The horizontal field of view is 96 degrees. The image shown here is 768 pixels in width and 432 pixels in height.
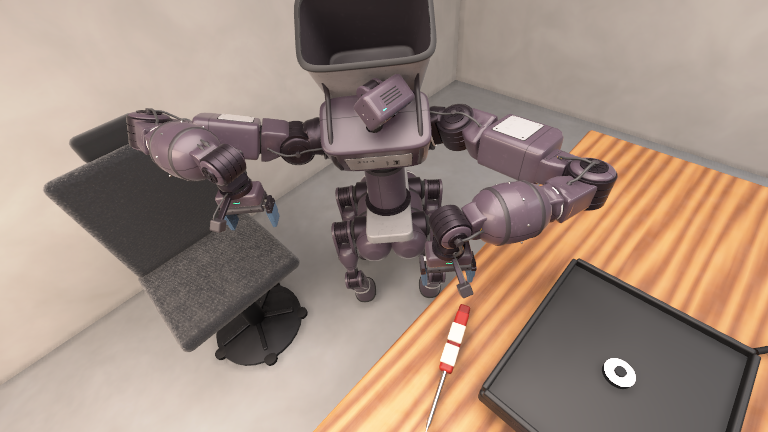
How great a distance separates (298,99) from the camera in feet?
7.20

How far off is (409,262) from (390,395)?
116.7 centimetres

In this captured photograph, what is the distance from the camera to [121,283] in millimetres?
1922

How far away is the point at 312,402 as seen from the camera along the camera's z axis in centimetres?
153.2

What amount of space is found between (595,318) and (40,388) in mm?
2417

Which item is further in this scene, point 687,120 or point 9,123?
point 687,120

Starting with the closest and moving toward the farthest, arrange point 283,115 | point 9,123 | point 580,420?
point 580,420 < point 9,123 < point 283,115

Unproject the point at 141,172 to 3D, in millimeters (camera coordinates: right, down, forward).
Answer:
(-866, -155, 1240)

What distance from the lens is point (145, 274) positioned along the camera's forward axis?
1.43m

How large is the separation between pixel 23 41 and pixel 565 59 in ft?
9.87

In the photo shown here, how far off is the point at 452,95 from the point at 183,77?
88.28 inches

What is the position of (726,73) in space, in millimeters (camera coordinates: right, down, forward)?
(1988, -827, 2015)

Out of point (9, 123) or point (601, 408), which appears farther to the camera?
point (9, 123)

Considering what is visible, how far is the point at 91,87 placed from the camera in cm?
144.2

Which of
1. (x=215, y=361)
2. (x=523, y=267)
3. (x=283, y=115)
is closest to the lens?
(x=523, y=267)

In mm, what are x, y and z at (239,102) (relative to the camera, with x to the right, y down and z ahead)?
(-802, -630, 1927)

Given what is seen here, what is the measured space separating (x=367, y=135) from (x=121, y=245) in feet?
3.47

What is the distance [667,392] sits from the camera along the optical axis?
2.371ft

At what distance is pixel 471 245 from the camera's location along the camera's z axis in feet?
6.64

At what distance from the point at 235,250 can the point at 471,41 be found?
2667 millimetres

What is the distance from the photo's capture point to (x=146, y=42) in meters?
1.50

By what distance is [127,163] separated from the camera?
1.20 meters

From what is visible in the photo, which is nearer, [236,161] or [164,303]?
[236,161]
